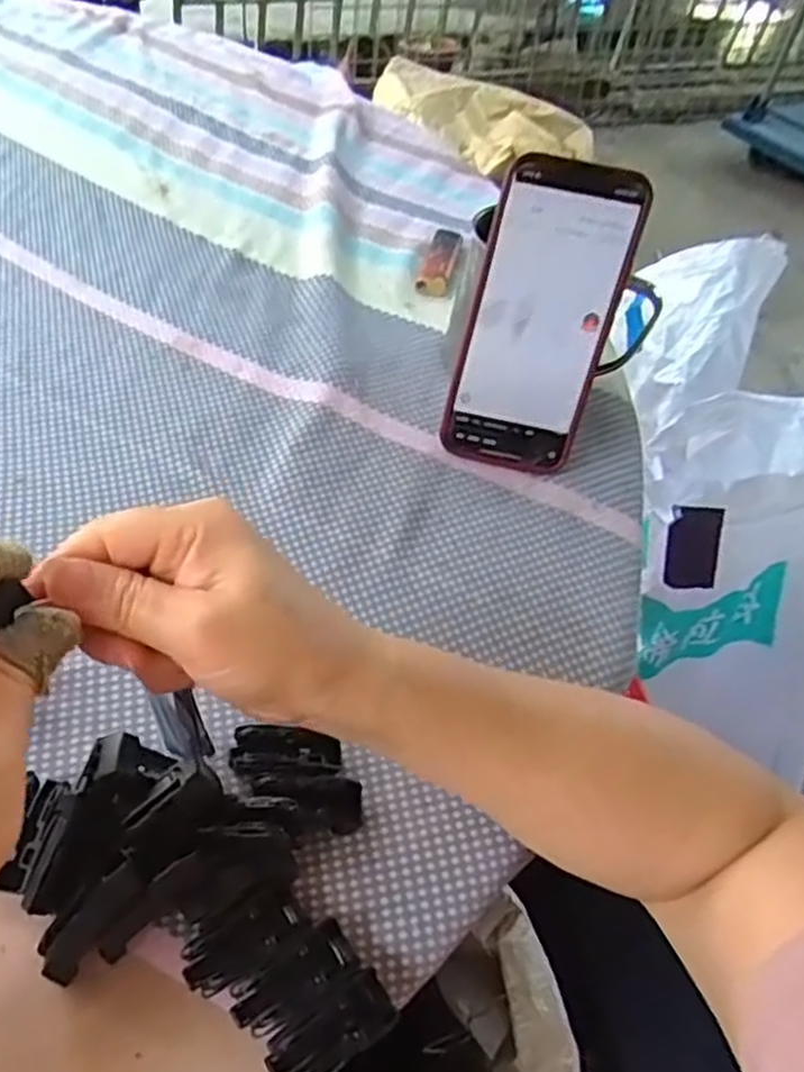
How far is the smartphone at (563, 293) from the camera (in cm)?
44.6
